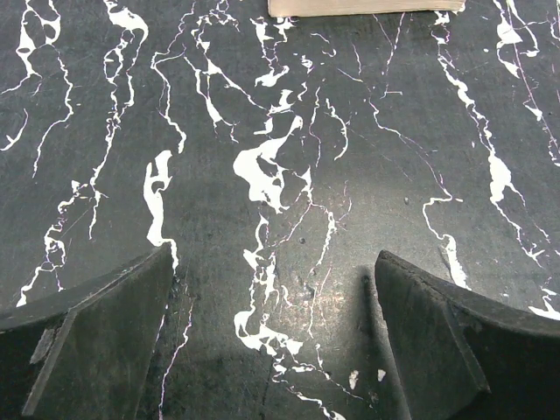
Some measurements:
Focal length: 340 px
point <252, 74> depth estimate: 20.2 cm
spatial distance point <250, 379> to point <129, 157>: 12.4 cm
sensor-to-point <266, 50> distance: 21.0 cm
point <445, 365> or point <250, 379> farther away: point <250, 379>
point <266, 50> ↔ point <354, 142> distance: 8.2 cm
